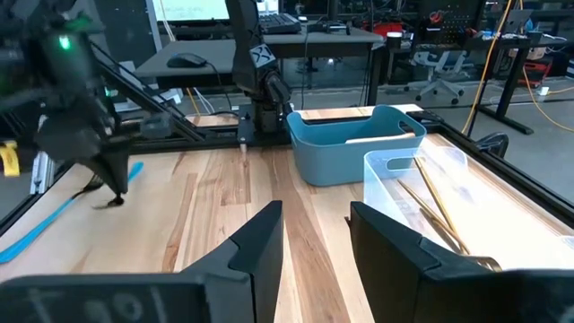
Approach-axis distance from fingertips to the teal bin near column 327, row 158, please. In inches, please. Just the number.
12.0
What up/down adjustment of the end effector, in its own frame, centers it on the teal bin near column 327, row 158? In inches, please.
down 3.6
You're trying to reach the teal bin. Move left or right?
right
